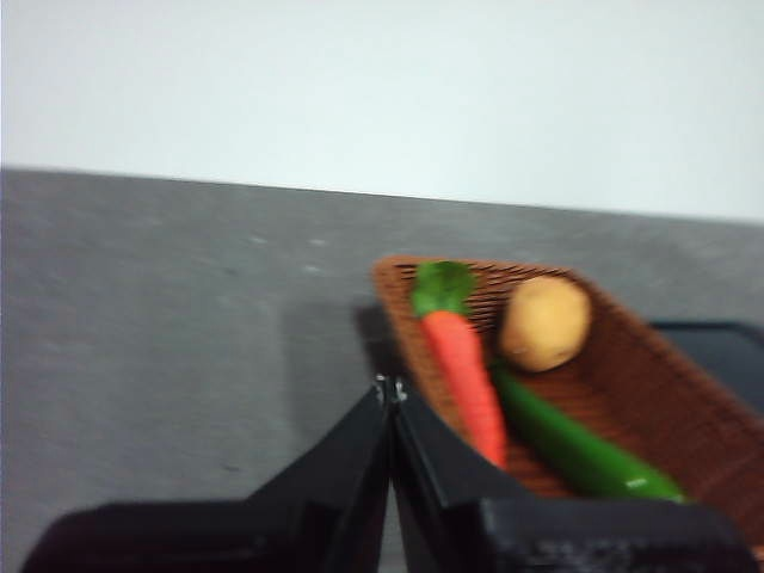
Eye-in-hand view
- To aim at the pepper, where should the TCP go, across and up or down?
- Right: 4.2 inches, then down: 4.7 inches
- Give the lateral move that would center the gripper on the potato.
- Right: 4.3 inches
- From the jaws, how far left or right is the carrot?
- Right: 1.9 inches
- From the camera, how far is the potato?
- ~15.1 inches
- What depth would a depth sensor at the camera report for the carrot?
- ~13.5 inches
